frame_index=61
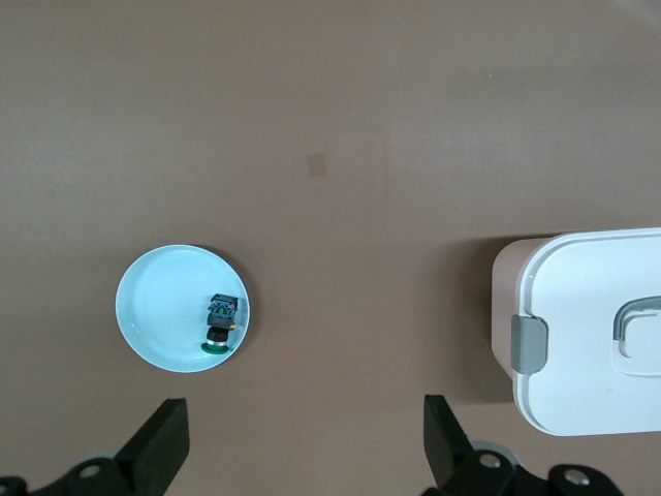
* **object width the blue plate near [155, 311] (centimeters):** 18.5
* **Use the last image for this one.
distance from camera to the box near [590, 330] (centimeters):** 43.0
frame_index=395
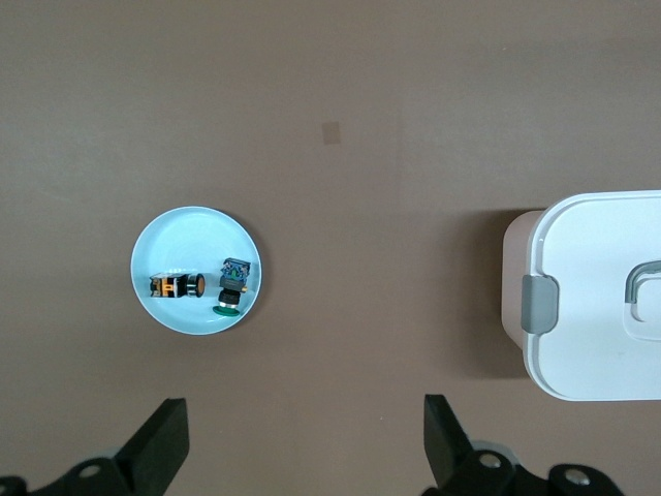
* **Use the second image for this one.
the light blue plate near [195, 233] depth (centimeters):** 57.0
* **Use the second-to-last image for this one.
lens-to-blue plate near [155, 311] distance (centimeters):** 56.6
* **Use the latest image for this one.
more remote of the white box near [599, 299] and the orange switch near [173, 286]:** orange switch
